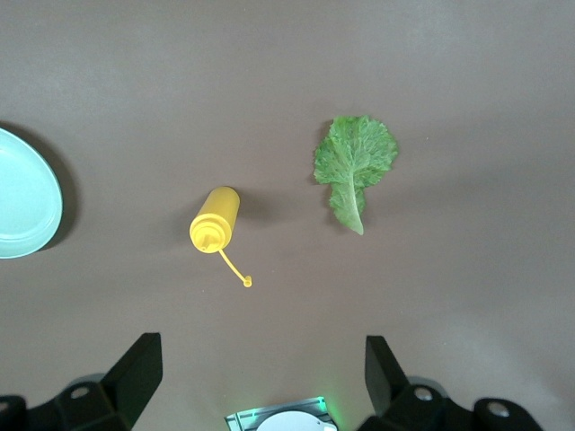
<question>For a straight-on approach to the lettuce leaf seen at (x=358, y=150), what lateral and vertical repositioning does the gripper need first in centimeters? Round it.</question>
<answer>right by 11 centimeters; up by 12 centimeters</answer>
<question>I'd like the distance from the camera to the yellow bottle seen at (x=212, y=224). (in centimeters) Round it.</question>
<answer>39 centimeters</answer>
<question>Please report the left/right offset of the yellow bottle seen at (x=212, y=224) from the gripper. (in centimeters) Round it.</question>
<answer>left by 7 centimeters</answer>
<question>How much more must the gripper move forward for its fingers to be level with the lettuce leaf seen at (x=358, y=150) in centimeters? Round it.</question>
<answer>35 centimeters</answer>
